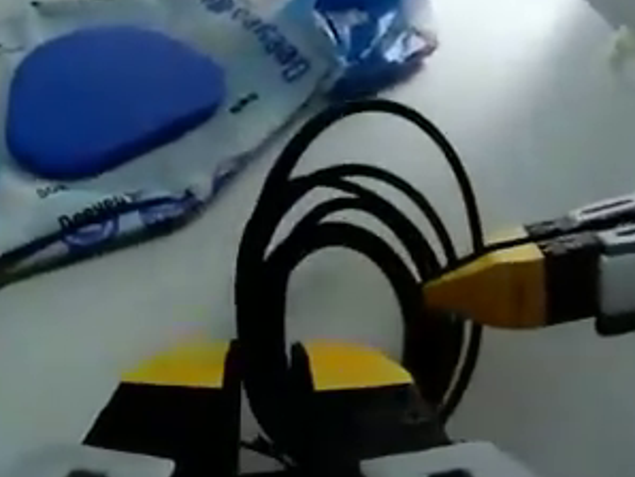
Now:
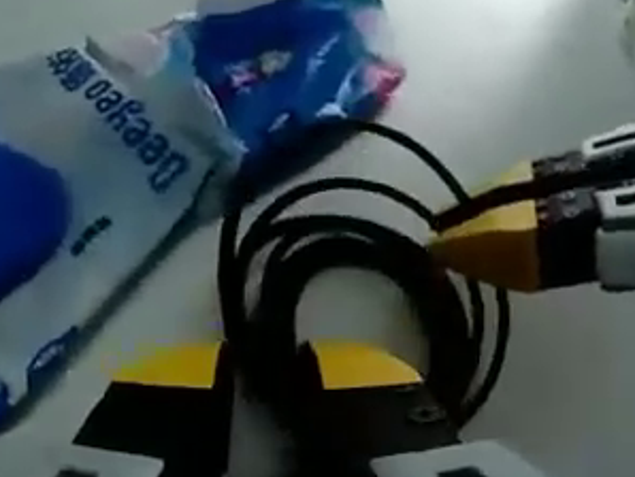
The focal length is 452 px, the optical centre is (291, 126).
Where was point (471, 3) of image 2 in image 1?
[486, 6]
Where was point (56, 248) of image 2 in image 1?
[222, 107]
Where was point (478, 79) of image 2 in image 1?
[490, 58]
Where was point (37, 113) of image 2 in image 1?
[194, 23]
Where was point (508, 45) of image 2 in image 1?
[513, 40]
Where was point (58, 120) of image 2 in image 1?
[212, 30]
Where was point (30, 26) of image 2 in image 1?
out of view
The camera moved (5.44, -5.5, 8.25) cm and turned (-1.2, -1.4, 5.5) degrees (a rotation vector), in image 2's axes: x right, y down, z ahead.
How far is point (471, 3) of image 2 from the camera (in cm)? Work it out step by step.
In image 1: (486, 6)
Lens distortion: too large to triangulate
Depth by eye ≈ 38.1 cm
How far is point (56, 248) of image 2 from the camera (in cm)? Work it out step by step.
In image 1: (222, 107)
Lens distortion: too large to triangulate
Depth by eye ≈ 14.4 cm
